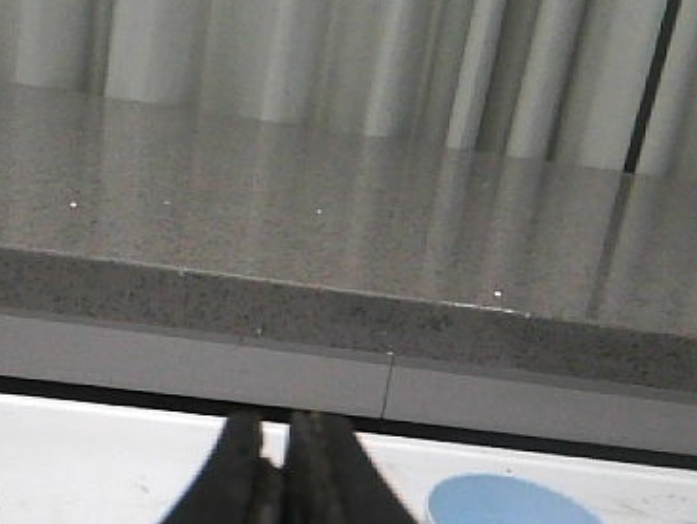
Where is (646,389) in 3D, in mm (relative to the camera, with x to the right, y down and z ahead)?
(193, 83, 620)

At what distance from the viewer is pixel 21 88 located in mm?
1101

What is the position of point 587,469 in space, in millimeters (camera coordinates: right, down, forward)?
(155, 135, 617)

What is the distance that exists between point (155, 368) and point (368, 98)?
0.677 meters

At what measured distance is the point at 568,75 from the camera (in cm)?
122.9

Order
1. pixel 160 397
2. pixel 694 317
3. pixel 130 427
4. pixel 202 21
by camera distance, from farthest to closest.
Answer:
pixel 202 21
pixel 694 317
pixel 160 397
pixel 130 427

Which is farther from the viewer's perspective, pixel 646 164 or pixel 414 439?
pixel 646 164

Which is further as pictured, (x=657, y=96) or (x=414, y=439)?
(x=657, y=96)

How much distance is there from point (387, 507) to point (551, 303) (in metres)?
0.546

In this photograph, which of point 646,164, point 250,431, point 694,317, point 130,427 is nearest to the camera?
point 250,431

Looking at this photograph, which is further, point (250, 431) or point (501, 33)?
point (501, 33)

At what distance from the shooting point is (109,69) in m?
1.159

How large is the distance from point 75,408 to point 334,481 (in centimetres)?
50.8

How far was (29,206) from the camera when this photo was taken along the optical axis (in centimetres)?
64.1

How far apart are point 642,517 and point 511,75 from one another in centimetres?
76.4

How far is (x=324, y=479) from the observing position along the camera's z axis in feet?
0.338

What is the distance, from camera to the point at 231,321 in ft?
1.907

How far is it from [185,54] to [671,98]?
0.622 meters

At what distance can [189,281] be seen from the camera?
1.869 ft

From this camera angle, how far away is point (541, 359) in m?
0.608

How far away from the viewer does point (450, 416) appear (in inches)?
24.67

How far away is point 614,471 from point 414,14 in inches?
27.88

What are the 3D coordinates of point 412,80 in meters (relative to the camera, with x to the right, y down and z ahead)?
(0.081, -0.231, 1.202)
